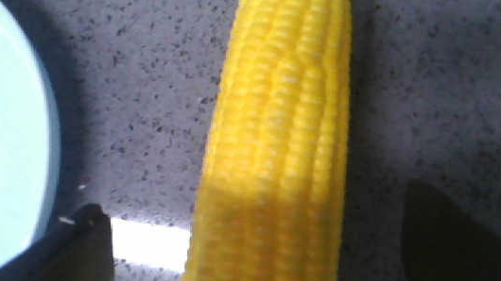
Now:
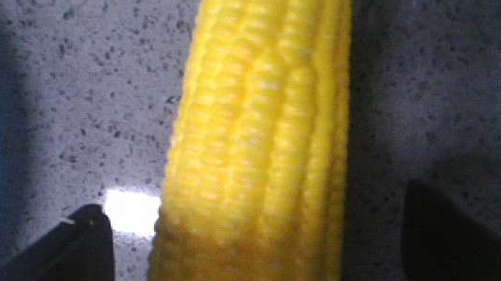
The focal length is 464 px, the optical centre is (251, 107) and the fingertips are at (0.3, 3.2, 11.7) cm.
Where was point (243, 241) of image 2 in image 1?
[269, 194]
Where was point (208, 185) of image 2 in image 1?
[242, 154]
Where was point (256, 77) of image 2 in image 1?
[280, 73]
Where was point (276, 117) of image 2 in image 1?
[295, 103]
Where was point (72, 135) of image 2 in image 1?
[122, 129]
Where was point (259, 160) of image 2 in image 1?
[282, 134]
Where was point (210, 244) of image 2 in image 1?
[243, 198]
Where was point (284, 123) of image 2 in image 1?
[300, 108]
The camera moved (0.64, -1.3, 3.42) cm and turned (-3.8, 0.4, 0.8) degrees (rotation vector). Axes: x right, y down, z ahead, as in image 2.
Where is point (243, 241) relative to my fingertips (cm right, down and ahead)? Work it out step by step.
Same point in image 1: (269, 194)
Lens distortion: small
With the camera's turn undone = (269, 194) rotated by (3.8, -0.4, -0.8) degrees = (267, 162)
Parallax in y = 162 - 241 = -79 px
Pixels from centre = 162 - 107 = 55 px
Depth = (focal length · move down - pixels from centre · move ahead) / parallax = (464 · (-1.3) - 55 · 3.42) / (-79) = (-603.2 - 188.1) / (-79) = -791.3 / (-79) = 10.0 cm
Right of the camera = (x - centre x) · depth / focal length = (243 - 251) · 10.0 / 464 = -0.2 cm
Down from the camera = (y - centre y) · depth / focal length = (241 - 107) · 10.0 / 464 = 2.9 cm
From the fingertips = (right, down, depth) - fingertips = (-0.2, 2.9, 10.0) - (0.3, 3.2, 11.7) = (-0.5, -0.3, -1.7) cm
Between the fingers? yes
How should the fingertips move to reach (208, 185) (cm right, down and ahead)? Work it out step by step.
Same point in image 1: (242, 154)
Lens distortion: small
With the camera's turn undone = (242, 154) rotated by (3.8, -0.4, -0.8) degrees = (239, 123)
Parallax in y = 123 - 185 = -62 px
Pixels from centre = 123 - 107 = 16 px
Depth = (focal length · move down - pixels from centre · move ahead) / parallax = (464 · (-1.3) - 16 · 3.42) / (-62) = (-603.2 - 54.72) / (-62) = -657.92 / (-62) = 10.6 cm
Right of the camera = (x - centre x) · depth / focal length = (208 - 251) · 10.6 / 464 = -1.0 cm
Down from the camera = (y - centre y) · depth / focal length = (185 - 107) · 10.6 / 464 = 1.8 cm
From the fingertips = (right, down, depth) - fingertips = (-1.0, 1.8, 10.6) - (0.3, 3.2, 11.7) = (-1.3, -1.4, -1.1) cm
Between the fingers? maybe
